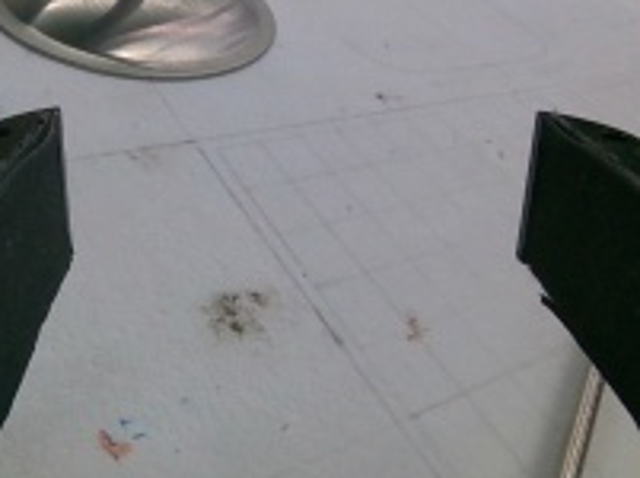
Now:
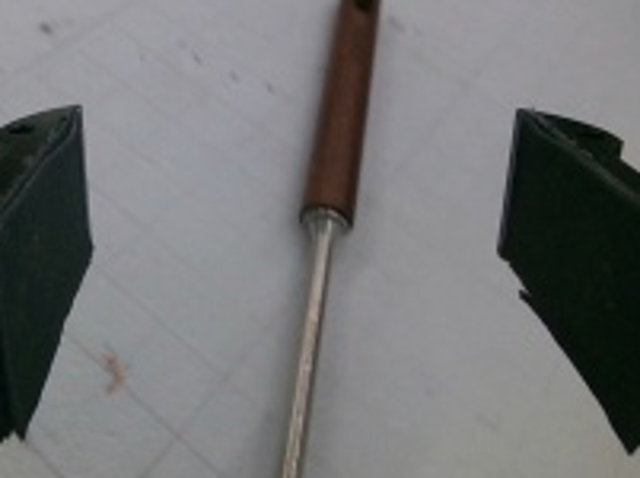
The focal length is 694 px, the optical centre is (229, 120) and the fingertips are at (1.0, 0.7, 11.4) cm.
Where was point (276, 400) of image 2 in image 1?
[553, 397]
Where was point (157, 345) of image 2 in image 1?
[452, 325]
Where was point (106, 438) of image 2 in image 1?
[403, 368]
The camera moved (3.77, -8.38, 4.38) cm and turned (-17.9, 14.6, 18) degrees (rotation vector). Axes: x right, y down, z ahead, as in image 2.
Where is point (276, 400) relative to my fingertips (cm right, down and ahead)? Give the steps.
In image 1: (553, 397)
Lens distortion: small
Without the rotation = (553, 397) rotated by (17.9, -14.6, -18) degrees = (375, 85)
Parallax in y = 85 - 400 = -315 px
Pixels from centre = 85 - 120 = -35 px
Depth = (focal length * move down - pixels from centre * move ahead) / parallax = (694 * (-8.38) - (-35) * 4.38) / (-315) = (-5815.72 - (-153.3)) / (-315) = -5662.42 / (-315) = 18.0 cm
Right of the camera = (x - centre x) * depth / focal length = (276 - 229) * 18.0 / 694 = 1.2 cm
Down from the camera = (y - centre y) * depth / focal length = (400 - 120) * 18.0 / 694 = 7.3 cm
From the fingertips = (right, down, depth) - fingertips = (1.2, 7.3, 18.0) - (1.0, 0.7, 11.4) = (0.2, 6.6, 6.6) cm
Between the fingers? no
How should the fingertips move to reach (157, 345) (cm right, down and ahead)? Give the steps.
In image 1: (452, 325)
Lens distortion: small
Without the rotation = (452, 325) rotated by (17.9, -14.6, -18) degrees = (281, 55)
Parallax in y = 55 - 345 = -290 px
Pixels from centre = 55 - 120 = -65 px
Depth = (focal length * move down - pixels from centre * move ahead) / parallax = (694 * (-8.38) - (-65) * 4.38) / (-290) = (-5815.72 - (-284.7)) / (-290) = -5531.02 / (-290) = 19.1 cm
Right of the camera = (x - centre x) * depth / focal length = (157 - 229) * 19.1 / 694 = -2.0 cm
Down from the camera = (y - centre y) * depth / focal length = (345 - 120) * 19.1 / 694 = 6.2 cm
From the fingertips = (right, down, depth) - fingertips = (-2.0, 6.2, 19.1) - (1.0, 0.7, 11.4) = (-3.0, 5.5, 7.7) cm
Between the fingers? no
